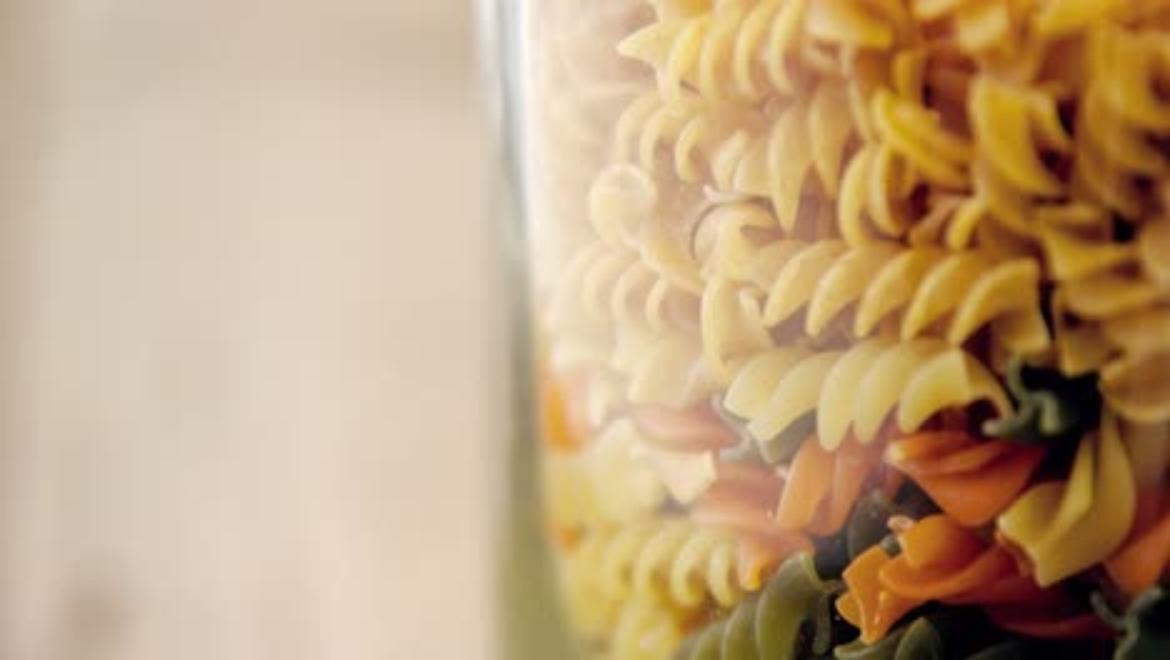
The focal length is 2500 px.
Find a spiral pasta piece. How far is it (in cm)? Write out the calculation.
Position in the image: (901, 288)
Endpoints: (758, 271), (1038, 298)
Apparent size = √((1038 - 758)² + (298 - 271)²) = 281 px
Actual size ≈ 3.7 cm
Distance from the camera = focal length × actual size / apparent size = 2500 × 3.7 / 281 = 32.9 cm
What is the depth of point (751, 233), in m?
0.346
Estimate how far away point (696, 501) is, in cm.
36.7
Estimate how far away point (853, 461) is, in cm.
34.0
